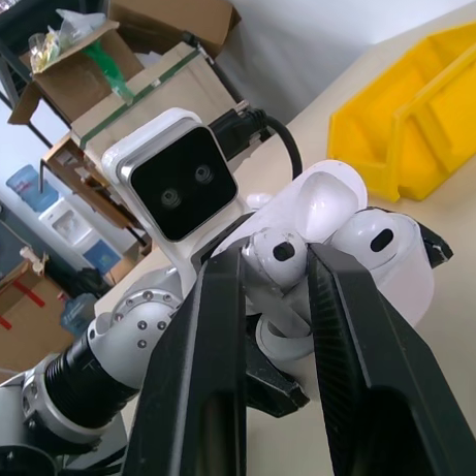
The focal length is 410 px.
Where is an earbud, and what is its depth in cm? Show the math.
Position in the image: (368, 238)
Edges: (349, 219), (390, 260)
Span in the image = sqrt((390 - 349)^2 + (260 - 219)^2) = 58 px
Physical span: about 1.4 cm
Depth = focal length * physical span / span in the image = 410 * 1.4 / 58 = 9.9 cm
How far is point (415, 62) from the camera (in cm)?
40.1
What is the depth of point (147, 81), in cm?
96.5
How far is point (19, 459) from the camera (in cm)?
24.5
